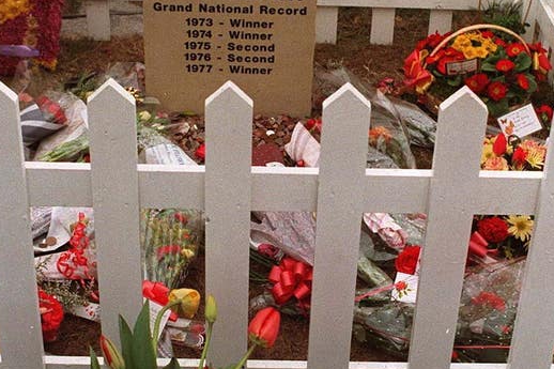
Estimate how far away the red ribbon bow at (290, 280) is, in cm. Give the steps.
Edge pixels: (288, 256), (288, 306)
Physical size ≈ 14.0 cm
Apparent size = 306 − 256 = 50 px
Focal length ≈ 1110 px
Distance from the camera = focal length × physical size ÷ apparent size = 1110 × 14.0 ÷ 50 = 310.8 cm
